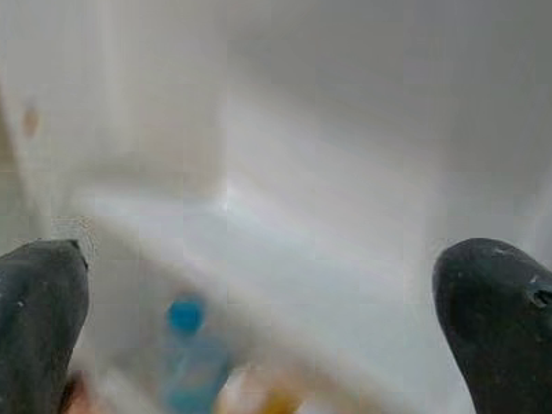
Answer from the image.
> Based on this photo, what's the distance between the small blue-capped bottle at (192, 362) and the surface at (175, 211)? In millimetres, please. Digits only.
170
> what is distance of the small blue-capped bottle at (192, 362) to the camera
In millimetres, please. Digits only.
497
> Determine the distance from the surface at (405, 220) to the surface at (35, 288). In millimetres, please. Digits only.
262
